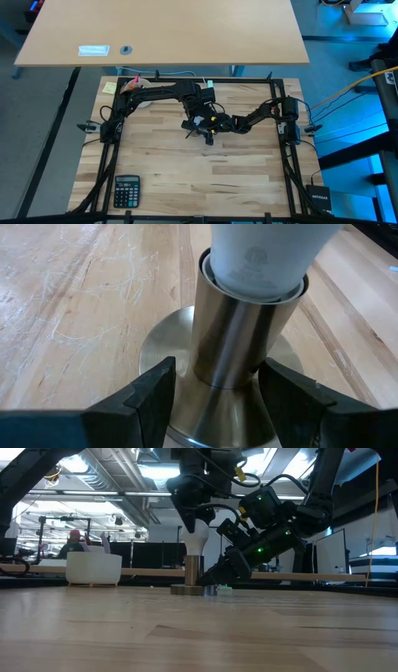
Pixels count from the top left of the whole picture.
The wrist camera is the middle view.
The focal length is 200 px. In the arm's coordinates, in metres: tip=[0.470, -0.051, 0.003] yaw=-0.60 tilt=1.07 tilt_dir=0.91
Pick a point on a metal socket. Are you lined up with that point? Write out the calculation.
Metal socket: at (240, 342)
Where the gripper would land if lowered vertically: (217, 371)
Error right in the image ≈ 0.002 m
Error up in the image ≈ -0.006 m (as if seen from straight overhead; perspective puts the point's pixel above the landing spot)
Image right, in the arm's axes = (cos(yaw), sin(yaw)) = (cos(-0.60), sin(-0.60)) = (0.825, -0.565)
Image up, in the arm's axes = (-sin(yaw), cos(yaw)) = (0.565, 0.825)
Move = error right × image right + error up × image up = 0.002 × (0.825, -0.565) + (-0.006) × (0.565, 0.825) = (-0.002, -0.006) m
Goal = tip + move = (0.470, -0.051) + (-0.002, -0.006) = (0.468, -0.057) m
Distance to move = √((-0.002)² + (-0.006)²) = 0.006 m
Lined up (within 0.02 m)? 0.006 < 0.02, so yes
